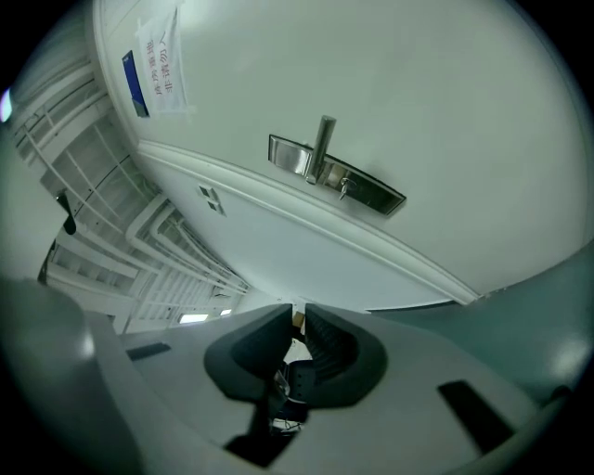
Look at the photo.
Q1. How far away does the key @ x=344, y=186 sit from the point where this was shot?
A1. approximately 30.5 centimeters

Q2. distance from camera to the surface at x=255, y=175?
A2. approximately 40.4 centimeters

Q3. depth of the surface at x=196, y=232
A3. approximately 155.2 centimeters

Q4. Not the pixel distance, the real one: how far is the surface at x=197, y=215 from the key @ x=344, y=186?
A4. approximately 115.3 centimeters

